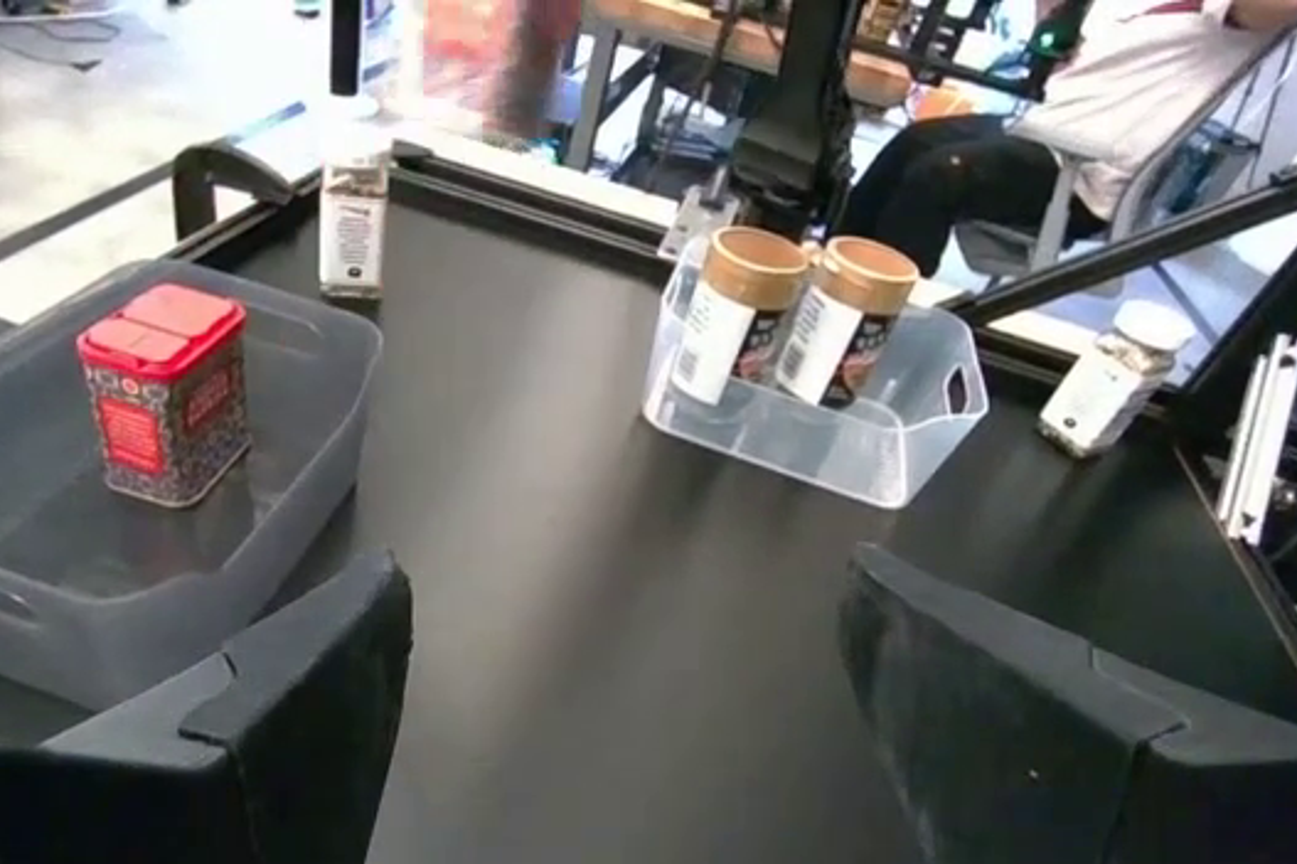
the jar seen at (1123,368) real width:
5.2 centimetres.
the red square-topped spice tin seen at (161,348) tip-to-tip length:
10.2 centimetres.
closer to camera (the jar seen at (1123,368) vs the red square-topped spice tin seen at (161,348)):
The red square-topped spice tin.
